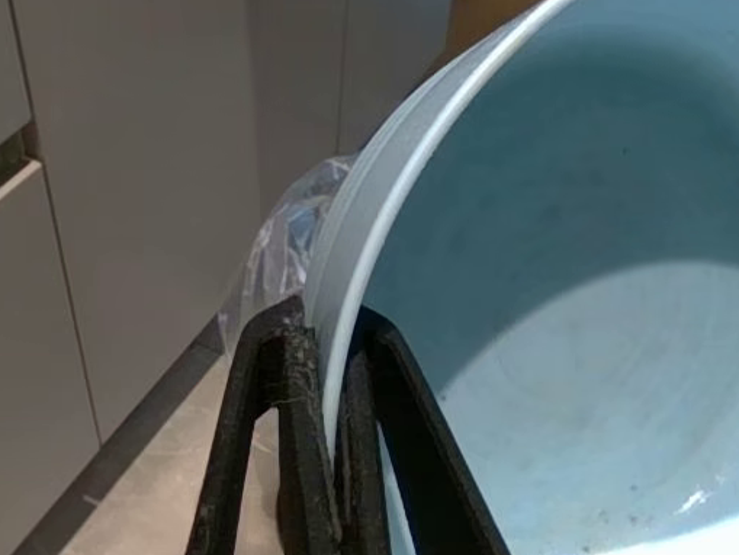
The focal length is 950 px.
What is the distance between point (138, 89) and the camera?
2.324 ft

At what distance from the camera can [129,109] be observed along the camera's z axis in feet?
2.310

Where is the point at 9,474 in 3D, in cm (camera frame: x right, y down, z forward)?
(-28.4, 15.4, 70.2)

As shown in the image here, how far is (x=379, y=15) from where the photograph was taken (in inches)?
44.03

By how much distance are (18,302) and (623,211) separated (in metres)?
0.531

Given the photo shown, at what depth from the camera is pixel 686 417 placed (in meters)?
0.223

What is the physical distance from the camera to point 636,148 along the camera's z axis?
0.671 ft

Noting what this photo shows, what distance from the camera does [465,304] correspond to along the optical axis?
0.679ft

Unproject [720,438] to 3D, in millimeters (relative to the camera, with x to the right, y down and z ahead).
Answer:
(78, 37, 222)

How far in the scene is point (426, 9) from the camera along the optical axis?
4.142ft

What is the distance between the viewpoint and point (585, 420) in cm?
22.1

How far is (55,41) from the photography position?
0.601m

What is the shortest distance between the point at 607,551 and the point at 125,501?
2.526ft

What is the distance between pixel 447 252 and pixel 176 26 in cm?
58.3

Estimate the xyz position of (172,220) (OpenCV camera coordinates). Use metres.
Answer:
(-0.175, -0.049, 0.821)
